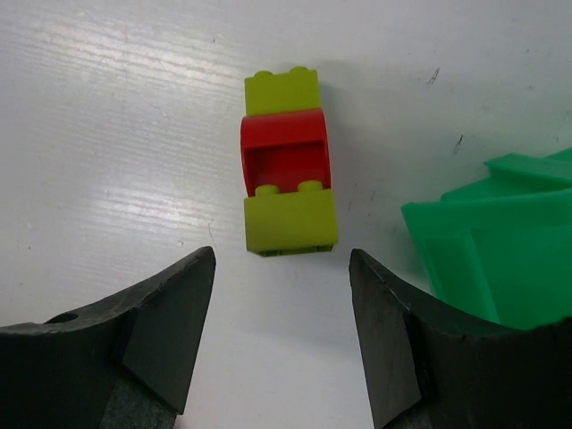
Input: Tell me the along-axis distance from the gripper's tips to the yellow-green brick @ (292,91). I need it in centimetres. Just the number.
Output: 4.9
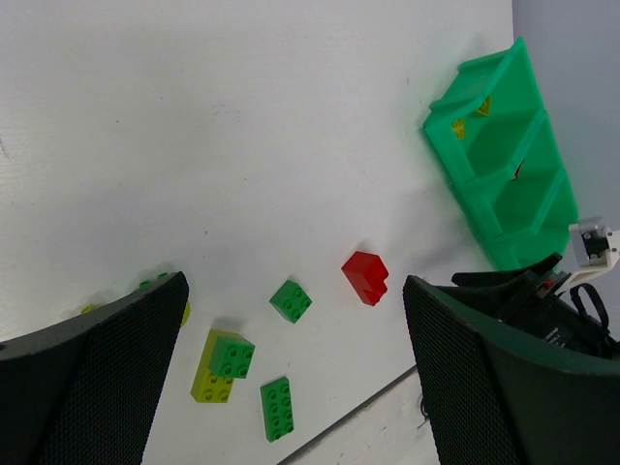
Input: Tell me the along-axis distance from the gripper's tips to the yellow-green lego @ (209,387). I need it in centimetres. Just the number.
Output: 3.1
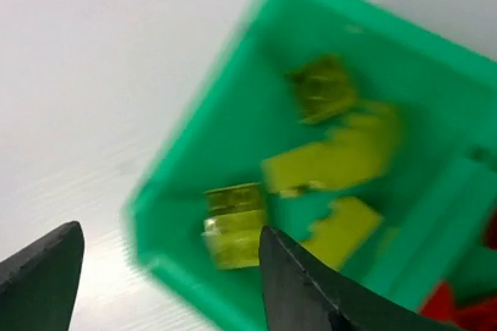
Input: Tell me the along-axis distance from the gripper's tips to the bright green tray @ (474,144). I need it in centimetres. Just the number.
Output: 4.5
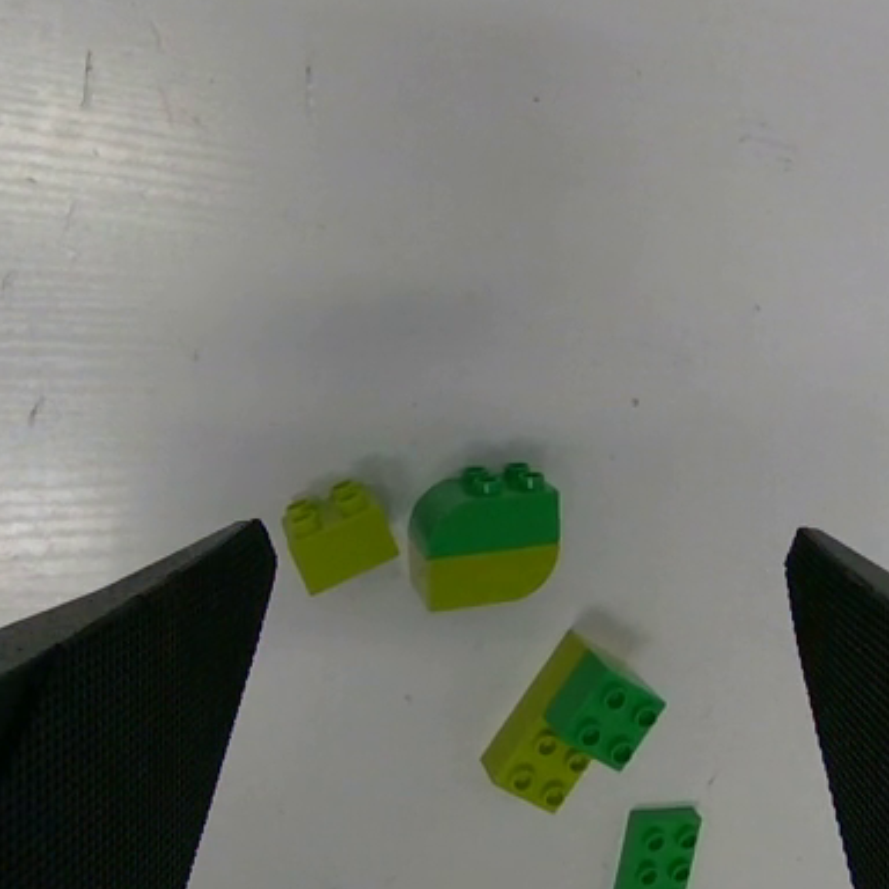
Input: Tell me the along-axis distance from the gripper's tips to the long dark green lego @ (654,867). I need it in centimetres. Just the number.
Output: 2.1
